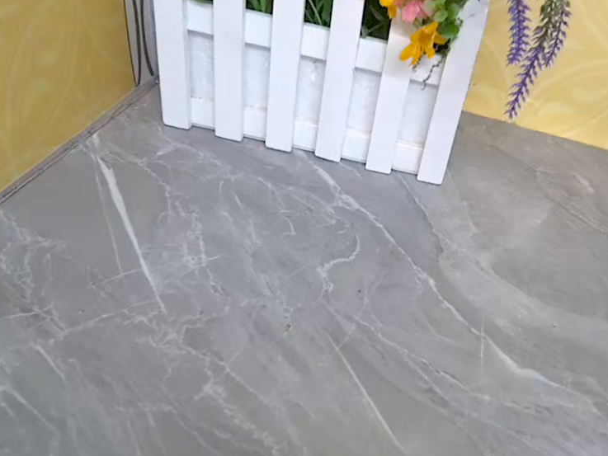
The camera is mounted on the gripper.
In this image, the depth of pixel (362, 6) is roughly 34 cm.
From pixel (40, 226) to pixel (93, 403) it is 12 cm.
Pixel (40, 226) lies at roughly 32 cm from the camera.
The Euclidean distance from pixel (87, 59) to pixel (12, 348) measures 30 cm.
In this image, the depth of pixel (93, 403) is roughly 24 cm.
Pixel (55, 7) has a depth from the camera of 44 cm.
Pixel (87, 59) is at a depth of 49 cm.
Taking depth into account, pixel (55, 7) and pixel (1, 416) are 32 cm apart.
